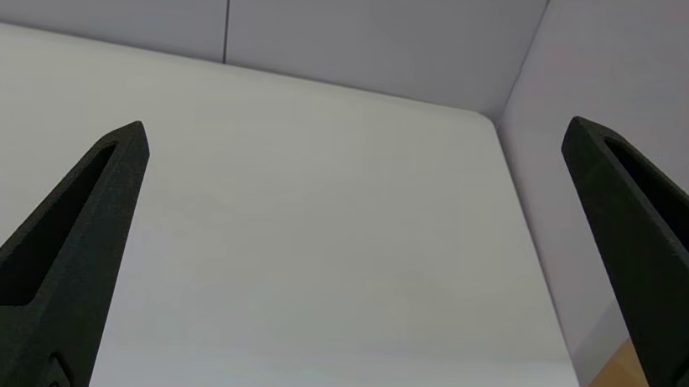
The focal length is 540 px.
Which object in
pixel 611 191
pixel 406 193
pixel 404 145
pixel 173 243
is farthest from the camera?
pixel 404 145

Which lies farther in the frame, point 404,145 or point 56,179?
point 404,145

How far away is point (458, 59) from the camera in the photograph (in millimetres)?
677

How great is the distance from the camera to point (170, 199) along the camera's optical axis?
1.593 ft

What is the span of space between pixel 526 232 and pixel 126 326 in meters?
0.38

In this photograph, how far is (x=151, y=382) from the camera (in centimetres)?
34.8

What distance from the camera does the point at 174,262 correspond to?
43.0 centimetres

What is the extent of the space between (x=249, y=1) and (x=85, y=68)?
0.22 metres

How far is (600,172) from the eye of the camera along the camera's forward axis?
115 mm

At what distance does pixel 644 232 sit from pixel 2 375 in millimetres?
102

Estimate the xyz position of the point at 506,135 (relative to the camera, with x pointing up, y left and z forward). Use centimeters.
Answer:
(7.4, -20.3, 69.8)

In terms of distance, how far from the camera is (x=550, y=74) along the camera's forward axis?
0.59 metres

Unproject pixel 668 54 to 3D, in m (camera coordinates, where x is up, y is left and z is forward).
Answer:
(0.097, -0.223, 0.385)

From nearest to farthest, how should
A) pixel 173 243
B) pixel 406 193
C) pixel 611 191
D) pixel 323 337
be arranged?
pixel 611 191, pixel 323 337, pixel 173 243, pixel 406 193

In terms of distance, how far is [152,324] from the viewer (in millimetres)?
380

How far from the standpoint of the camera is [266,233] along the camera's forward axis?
0.48 m

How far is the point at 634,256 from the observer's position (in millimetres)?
102

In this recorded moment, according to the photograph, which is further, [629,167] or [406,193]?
[406,193]

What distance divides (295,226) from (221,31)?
31.8 cm

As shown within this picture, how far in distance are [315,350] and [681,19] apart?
339mm

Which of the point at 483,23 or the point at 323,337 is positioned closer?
the point at 323,337

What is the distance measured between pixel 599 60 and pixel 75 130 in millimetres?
510

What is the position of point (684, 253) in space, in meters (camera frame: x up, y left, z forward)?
(-0.009, -0.054, 0.091)
